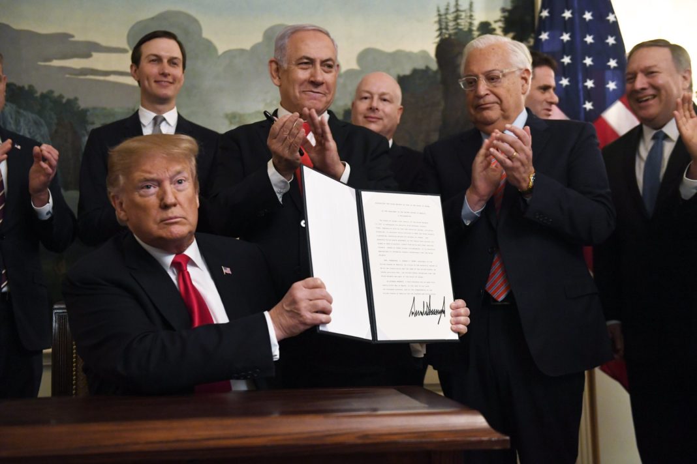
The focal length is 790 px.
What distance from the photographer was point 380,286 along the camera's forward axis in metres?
2.60

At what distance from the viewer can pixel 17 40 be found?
211 inches

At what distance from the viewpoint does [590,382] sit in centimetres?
511

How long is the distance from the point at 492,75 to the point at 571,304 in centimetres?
103

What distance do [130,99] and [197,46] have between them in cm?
59

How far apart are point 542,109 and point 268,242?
9.17ft

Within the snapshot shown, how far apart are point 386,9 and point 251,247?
323 centimetres

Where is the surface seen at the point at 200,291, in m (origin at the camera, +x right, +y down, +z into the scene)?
(-0.50, 0.20, 2.66)

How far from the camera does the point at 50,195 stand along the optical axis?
4.02 m

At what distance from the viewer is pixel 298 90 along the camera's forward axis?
10.8 feet

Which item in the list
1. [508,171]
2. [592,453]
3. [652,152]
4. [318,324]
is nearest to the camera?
[318,324]

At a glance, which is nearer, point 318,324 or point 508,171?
point 318,324

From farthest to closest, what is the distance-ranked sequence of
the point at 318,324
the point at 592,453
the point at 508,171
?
the point at 592,453
the point at 508,171
the point at 318,324

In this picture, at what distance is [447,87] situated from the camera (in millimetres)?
5625

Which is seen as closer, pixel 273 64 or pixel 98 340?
pixel 98 340

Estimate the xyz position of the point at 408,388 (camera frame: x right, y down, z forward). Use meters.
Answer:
(0.17, 0.45, 2.24)

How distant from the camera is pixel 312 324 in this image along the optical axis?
7.66 feet

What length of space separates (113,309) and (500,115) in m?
1.85

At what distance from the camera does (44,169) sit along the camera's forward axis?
12.5 ft

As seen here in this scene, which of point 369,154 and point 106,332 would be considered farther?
point 369,154

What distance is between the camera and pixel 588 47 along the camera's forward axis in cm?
562

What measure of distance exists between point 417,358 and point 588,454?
2.58m

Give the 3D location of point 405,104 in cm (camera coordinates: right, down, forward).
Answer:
(41, -91, 559)
